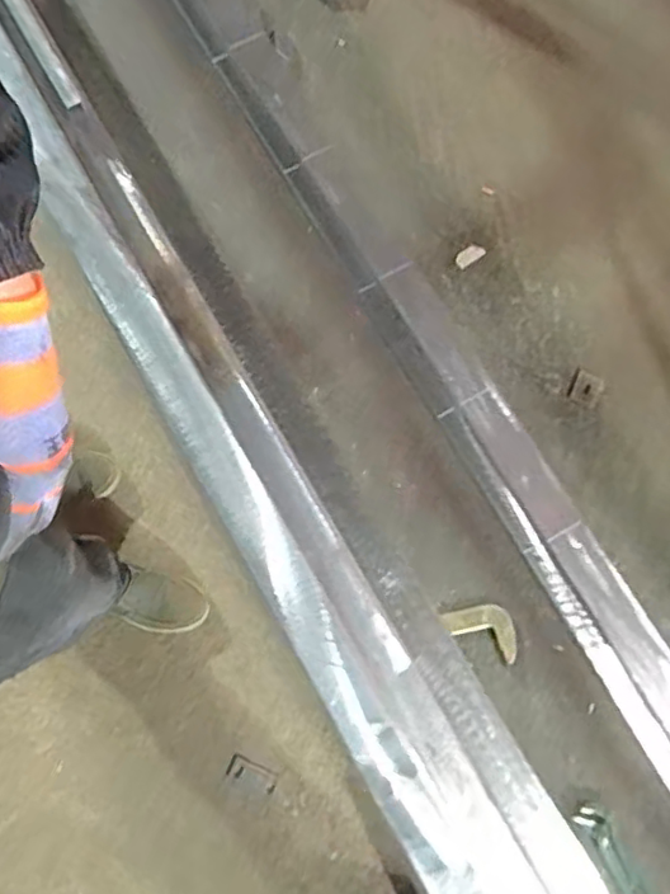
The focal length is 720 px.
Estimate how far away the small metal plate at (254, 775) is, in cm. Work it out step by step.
Edges: (226, 766), (274, 791)
Physical size ≈ 9.3 cm
Size in the image = √((274 - 226)² + (791 - 766)²) = 54 px
Depth = focal length × physical size / size in the image = 720 × 9.3 / 54 = 124.0 cm
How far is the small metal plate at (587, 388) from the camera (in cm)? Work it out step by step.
Edges: (569, 381), (601, 397)
Physical size ≈ 7.0 cm
Size in the image = √((601 - 569)² + (397 - 381)²) = 36 px
Depth = focal length × physical size / size in the image = 720 × 7.0 / 36 = 140.0 cm
